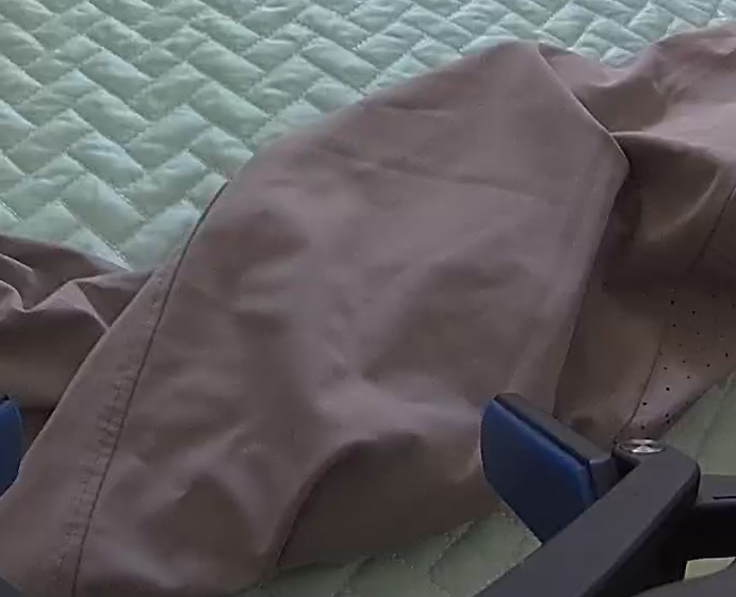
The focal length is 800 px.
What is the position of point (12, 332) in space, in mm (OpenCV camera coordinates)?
(-87, 10, 184)

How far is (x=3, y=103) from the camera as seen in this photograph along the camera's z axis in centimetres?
27.4

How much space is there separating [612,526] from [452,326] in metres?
0.108

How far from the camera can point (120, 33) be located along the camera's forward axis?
29.8 cm

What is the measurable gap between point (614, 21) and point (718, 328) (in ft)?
0.578

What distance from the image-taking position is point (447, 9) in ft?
1.060

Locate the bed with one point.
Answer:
(137,34)

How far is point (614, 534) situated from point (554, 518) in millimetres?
40

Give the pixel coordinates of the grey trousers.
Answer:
(457, 268)

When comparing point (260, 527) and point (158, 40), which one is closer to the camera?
point (260, 527)

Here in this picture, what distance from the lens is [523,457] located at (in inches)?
5.21

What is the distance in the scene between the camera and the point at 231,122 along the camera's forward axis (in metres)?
0.280

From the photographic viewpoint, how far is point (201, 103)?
0.930 ft

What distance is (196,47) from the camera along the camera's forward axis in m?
0.297

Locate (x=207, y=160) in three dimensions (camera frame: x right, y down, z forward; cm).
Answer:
(-5.6, -4.8, 27.1)

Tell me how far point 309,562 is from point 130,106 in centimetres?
17.8

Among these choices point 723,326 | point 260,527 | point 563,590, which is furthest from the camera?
point 723,326

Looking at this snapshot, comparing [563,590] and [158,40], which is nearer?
[563,590]

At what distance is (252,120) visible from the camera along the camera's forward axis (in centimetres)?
28.2
